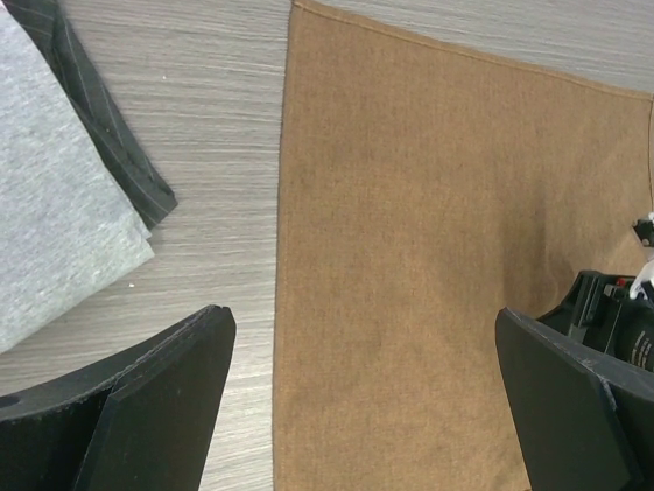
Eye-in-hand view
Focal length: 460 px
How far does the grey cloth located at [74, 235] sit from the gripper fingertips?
239 millimetres
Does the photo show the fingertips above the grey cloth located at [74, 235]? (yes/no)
no
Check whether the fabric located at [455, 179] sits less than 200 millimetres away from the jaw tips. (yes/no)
no
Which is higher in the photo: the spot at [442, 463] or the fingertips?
the fingertips
